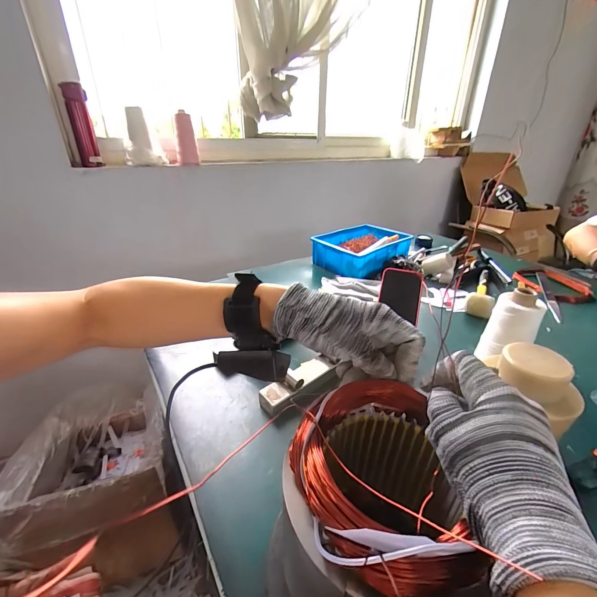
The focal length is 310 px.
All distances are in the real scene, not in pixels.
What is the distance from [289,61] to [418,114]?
1356 mm

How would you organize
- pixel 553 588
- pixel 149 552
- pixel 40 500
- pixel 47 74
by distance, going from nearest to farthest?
pixel 553 588 < pixel 40 500 < pixel 47 74 < pixel 149 552

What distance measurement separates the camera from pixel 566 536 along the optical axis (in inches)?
5.28

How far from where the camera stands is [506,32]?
1701 millimetres

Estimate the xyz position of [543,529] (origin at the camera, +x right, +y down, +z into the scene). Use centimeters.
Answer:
(10.9, 10.3, 13.7)

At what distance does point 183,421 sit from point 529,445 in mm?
417

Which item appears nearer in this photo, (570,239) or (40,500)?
(40,500)

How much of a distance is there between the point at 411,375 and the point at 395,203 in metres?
1.61

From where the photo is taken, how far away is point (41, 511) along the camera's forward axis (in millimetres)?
613

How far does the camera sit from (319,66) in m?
1.26

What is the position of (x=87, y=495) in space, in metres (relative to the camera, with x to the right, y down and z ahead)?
(-0.439, 0.410, 0.638)

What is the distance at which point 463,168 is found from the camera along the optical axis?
1.72 metres

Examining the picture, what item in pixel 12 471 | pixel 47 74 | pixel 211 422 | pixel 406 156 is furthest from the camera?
pixel 406 156

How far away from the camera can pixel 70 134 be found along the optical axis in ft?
2.79

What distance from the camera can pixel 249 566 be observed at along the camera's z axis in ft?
0.97

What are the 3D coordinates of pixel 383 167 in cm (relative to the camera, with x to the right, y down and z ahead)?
(43.1, -66.3, 154.4)

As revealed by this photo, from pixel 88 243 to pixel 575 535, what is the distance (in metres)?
1.75

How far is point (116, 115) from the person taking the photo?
906 millimetres

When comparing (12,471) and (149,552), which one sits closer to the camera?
(12,471)

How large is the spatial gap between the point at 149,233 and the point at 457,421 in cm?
145.5

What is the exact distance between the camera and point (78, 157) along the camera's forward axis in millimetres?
880

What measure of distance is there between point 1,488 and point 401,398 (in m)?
0.88

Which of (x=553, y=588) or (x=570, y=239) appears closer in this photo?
(x=553, y=588)
